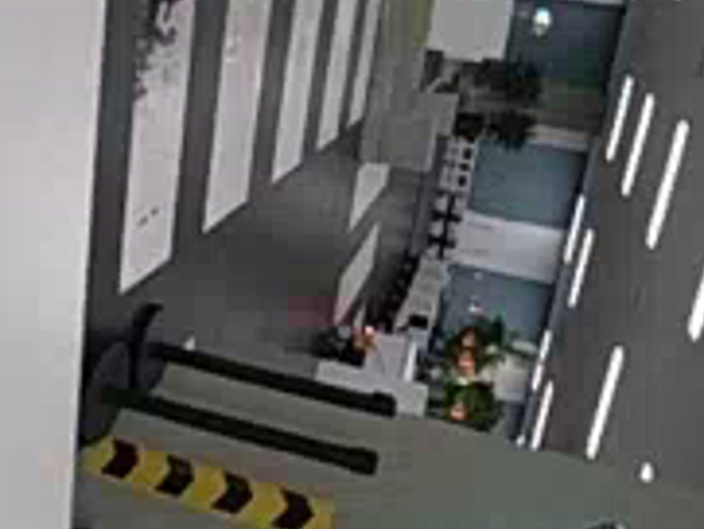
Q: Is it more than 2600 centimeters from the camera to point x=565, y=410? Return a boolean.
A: False
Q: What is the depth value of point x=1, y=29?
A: 0.464 meters
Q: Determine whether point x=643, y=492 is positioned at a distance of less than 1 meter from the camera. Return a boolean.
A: False
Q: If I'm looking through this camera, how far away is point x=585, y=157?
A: 14.369 meters
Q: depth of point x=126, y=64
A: 2.296 meters
